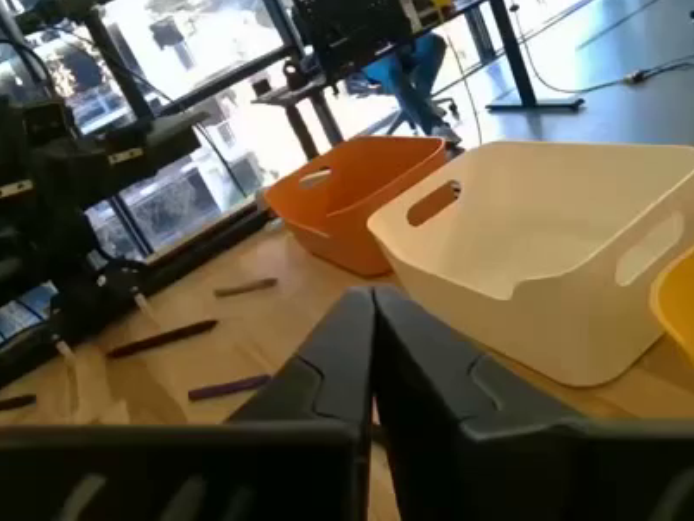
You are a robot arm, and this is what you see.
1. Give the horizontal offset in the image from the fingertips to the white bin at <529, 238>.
6.1 in right.
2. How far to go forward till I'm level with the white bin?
12.6 in.
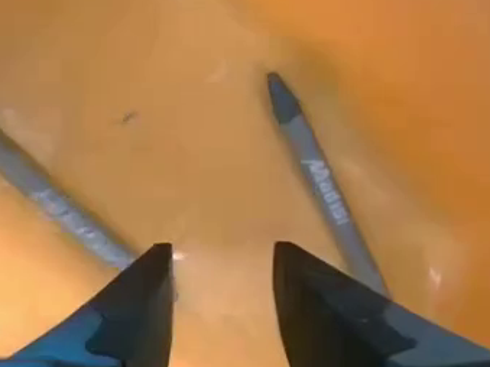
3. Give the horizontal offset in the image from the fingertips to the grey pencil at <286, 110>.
0.8 in right.
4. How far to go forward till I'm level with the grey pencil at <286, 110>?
1.8 in.
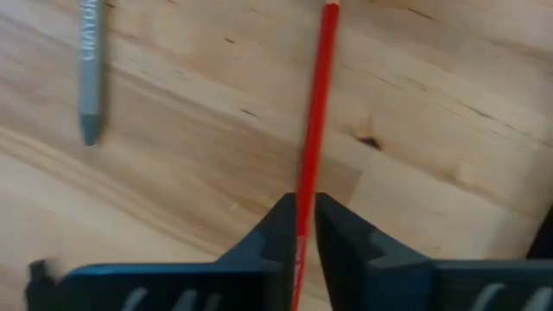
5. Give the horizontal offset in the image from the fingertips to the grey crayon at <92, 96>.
3.9 in left.
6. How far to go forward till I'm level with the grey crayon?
1.3 in.
